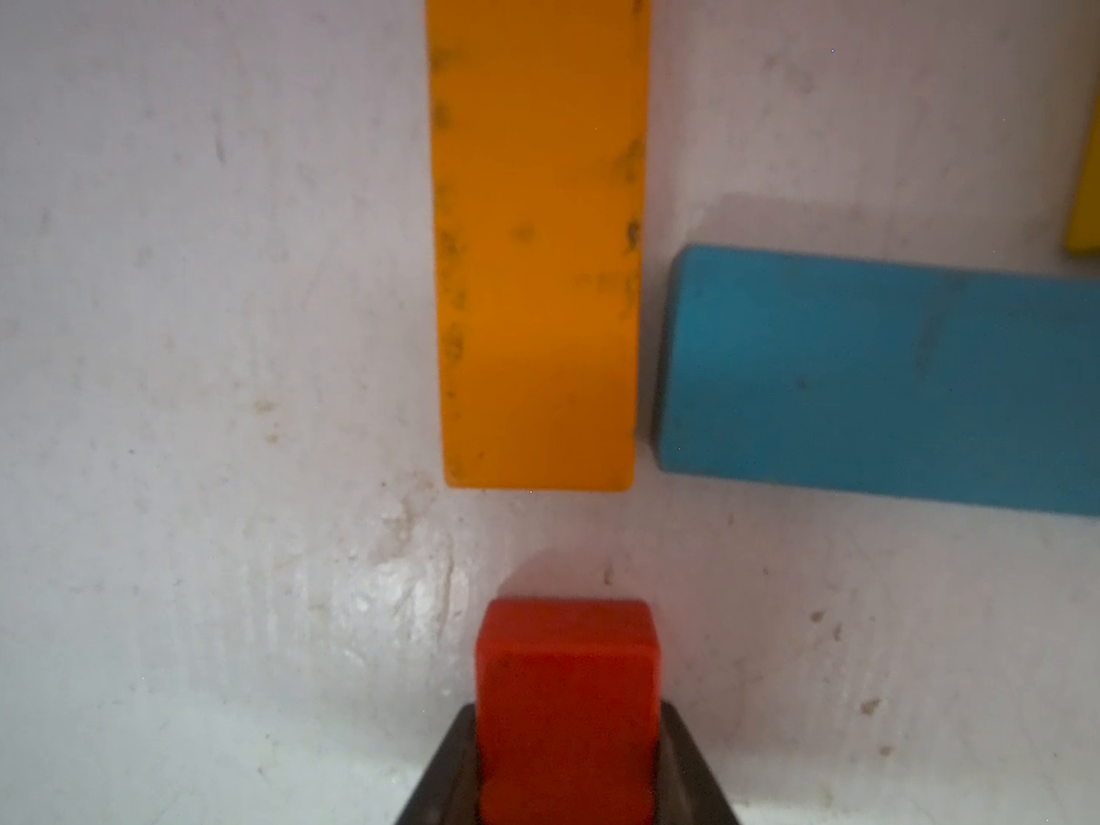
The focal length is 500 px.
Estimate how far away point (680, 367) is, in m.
0.070
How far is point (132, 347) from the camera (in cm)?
8.6
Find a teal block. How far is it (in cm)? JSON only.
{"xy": [996, 389], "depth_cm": 6.9}
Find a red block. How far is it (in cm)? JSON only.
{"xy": [568, 656], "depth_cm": 7.9}
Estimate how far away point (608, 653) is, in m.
0.079
